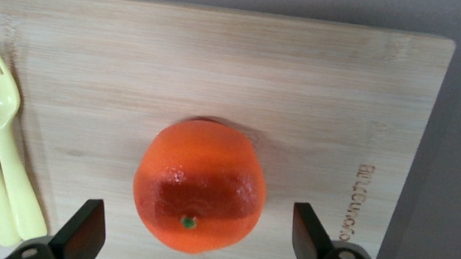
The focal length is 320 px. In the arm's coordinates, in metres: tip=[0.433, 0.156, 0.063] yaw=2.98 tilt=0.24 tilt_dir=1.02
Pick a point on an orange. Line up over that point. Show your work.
Orange: pixel (201, 189)
Where the gripper would land: (199, 219)
Error right in the image ≈ 0.001 m
Error up in the image ≈ 0.017 m
Image right, in the arm's axes = (cos(yaw), sin(yaw)) = (cos(2.98), sin(2.98)) = (-0.987, 0.161)
Image up, in the arm's axes = (-sin(yaw), cos(yaw)) = (-0.161, -0.987)
Move = error right × image right + error up × image up = 0.001 × (-0.987, 0.161) + 0.017 × (-0.161, -0.987) = (-0.004, -0.017) m
Goal = tip + move = (0.433, 0.156) + (-0.004, -0.017) = (0.429, 0.139) m
Distance to move = √((-0.004)² + (-0.017)²) = 0.017 m
Lined up before moving (within 0.02 m)? 0.017 < 0.02, so yes
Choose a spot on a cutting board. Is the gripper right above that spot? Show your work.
Cutting board: pixel (331, 99)
Where the gripper would land: (199, 219)
Error right in the image ≈ 0.073 m
Error up in the image ≈ 0.048 m
Image right, in the arm's axes = (cos(yaw), sin(yaw)) = (cos(2.98), sin(2.98)) = (-0.987, 0.161)
Image up, in the arm's axes = (-sin(yaw), cos(yaw)) = (-0.161, -0.987)
Move = error right × image right + error up × image up = 0.073 × (-0.987, 0.161) + 0.048 × (-0.161, -0.987) = (-0.080, -0.036) m
Goal = tip + move = (0.433, 0.156) + (-0.080, -0.036) = (0.353, 0.120) m
Distance to move = √((-0.080)² + (-0.036)²) = 0.088 m
Lined up (within 0.02 m)? 0.088 ≥ 0.02, so no
